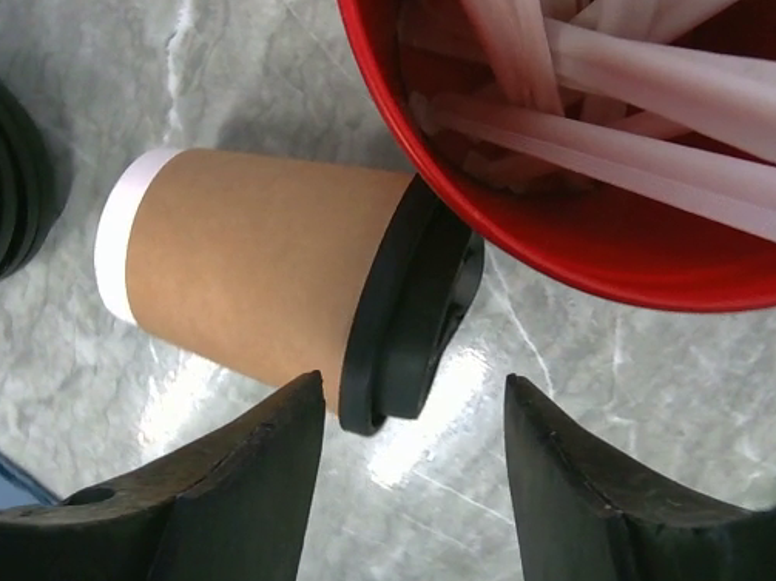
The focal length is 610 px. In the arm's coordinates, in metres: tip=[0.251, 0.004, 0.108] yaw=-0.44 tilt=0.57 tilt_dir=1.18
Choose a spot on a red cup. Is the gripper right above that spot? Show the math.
Red cup: at (724, 265)
Spot straight below the gripper: (416, 362)
Error right in the image ≈ 0.056 m
Error up in the image ≈ 0.039 m
Image right, in the arm's axes = (cos(yaw), sin(yaw)) = (cos(-0.44), sin(-0.44)) = (0.905, -0.426)
Image up, in the arm's axes = (-sin(yaw), cos(yaw)) = (0.426, 0.905)
Move = error right × image right + error up × image up = 0.056 × (0.905, -0.426) + 0.039 × (0.426, 0.905) = (0.067, 0.011) m
Goal = tip + move = (0.251, 0.004) + (0.067, 0.011) = (0.318, 0.015) m
Length of the move = √(0.067² + 0.011²) = 0.068 m
Lined up (within 0.02 m)? 0.068 ≥ 0.02, so no
